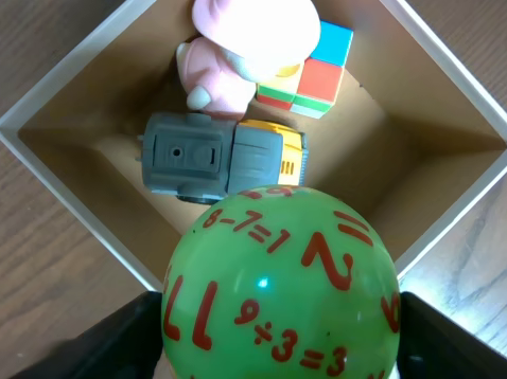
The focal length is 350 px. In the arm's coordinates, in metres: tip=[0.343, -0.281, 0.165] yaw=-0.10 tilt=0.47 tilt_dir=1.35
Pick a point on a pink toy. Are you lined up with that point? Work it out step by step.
Pink toy: pixel (250, 31)
Going straight down, the gripper lands at: (270, 310)
Gap right in the image ≈ -0.006 m
Gap up in the image ≈ 0.113 m
Image right, in the arm's axes = (cos(yaw), sin(yaw)) = (cos(-0.10), sin(-0.10)) = (0.995, -0.100)
Image up, in the arm's axes = (-sin(yaw), cos(yaw)) = (0.100, 0.995)
Move = gap right × image right + gap up × image up = -0.006 × (0.995, -0.100) + 0.113 × (0.100, 0.995) = (0.005, 0.113) m
New position = tip + move = (0.343, -0.281) + (0.005, 0.113) = (0.348, -0.168) m
Length of the move = √(0.005² + 0.113²) = 0.113 m
Lined up (within 0.02 m)? 0.113 ≥ 0.02, so no
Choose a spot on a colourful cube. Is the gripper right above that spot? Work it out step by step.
Colourful cube: pixel (315, 74)
Going straight down, the gripper lands at: (270, 310)
Gap right in the image ≈ 0.033 m
Gap up in the image ≈ 0.106 m
Image right, in the arm's axes = (cos(yaw), sin(yaw)) = (cos(-0.10), sin(-0.10)) = (0.995, -0.100)
Image up, in the arm's axes = (-sin(yaw), cos(yaw)) = (0.100, 0.995)
Move = gap right × image right + gap up × image up = 0.033 × (0.995, -0.100) + 0.106 × (0.100, 0.995) = (0.043, 0.102) m
New position = tip + move = (0.343, -0.281) + (0.043, 0.102) = (0.386, -0.179) m
Length of the move = √(0.043² + 0.102²) = 0.111 m
Lined up (within 0.02 m)? 0.111 ≥ 0.02, so no
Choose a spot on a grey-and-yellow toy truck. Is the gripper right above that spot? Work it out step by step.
Grey-and-yellow toy truck: pixel (220, 157)
Going straight down, the gripper lands at: (270, 310)
Gap right in the image ≈ -0.023 m
Gap up in the image ≈ 0.053 m
Image right, in the arm's axes = (cos(yaw), sin(yaw)) = (cos(-0.10), sin(-0.10)) = (0.995, -0.100)
Image up, in the arm's axes = (-sin(yaw), cos(yaw)) = (0.100, 0.995)
Move = gap right × image right + gap up × image up = -0.023 × (0.995, -0.100) + 0.053 × (0.100, 0.995) = (-0.018, 0.055) m
New position = tip + move = (0.343, -0.281) + (-0.018, 0.055) = (0.325, -0.226) m
Length of the move = √((-0.018)² + 0.055²) = 0.058 m
Lined up (within 0.02 m)? 0.058 ≥ 0.02, so no
